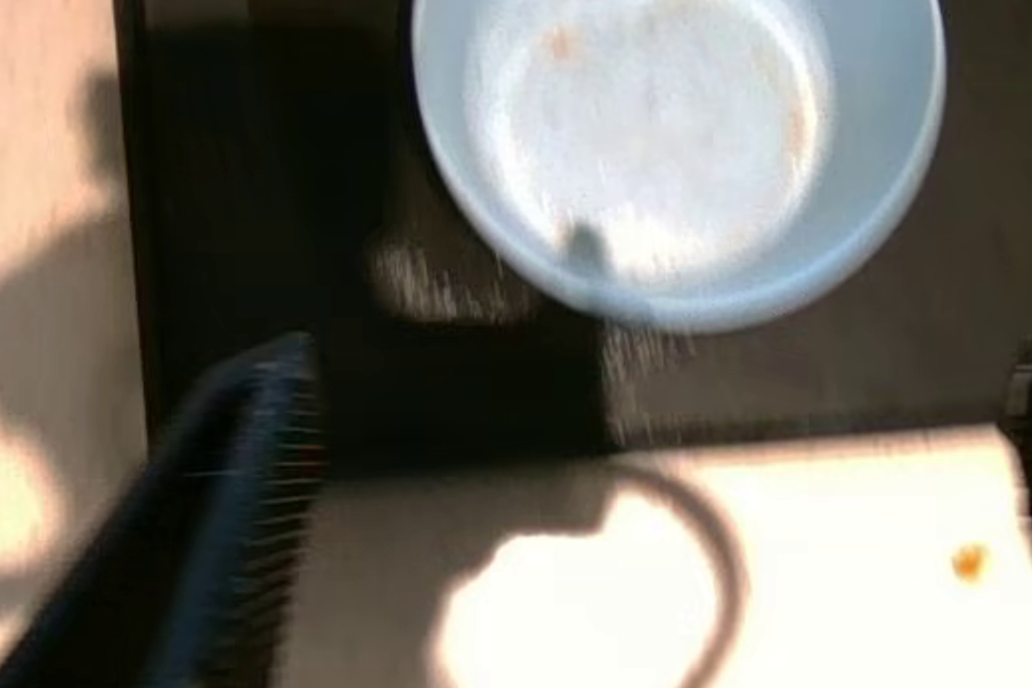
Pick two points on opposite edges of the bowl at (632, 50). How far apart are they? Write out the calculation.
Real size: about 12.2 cm
Endpoints: (413, 50), (943, 50)
Size in the image = 943 - 413 = 530 px
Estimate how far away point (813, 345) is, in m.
0.352
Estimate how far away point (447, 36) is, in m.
0.307
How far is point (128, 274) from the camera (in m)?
0.332
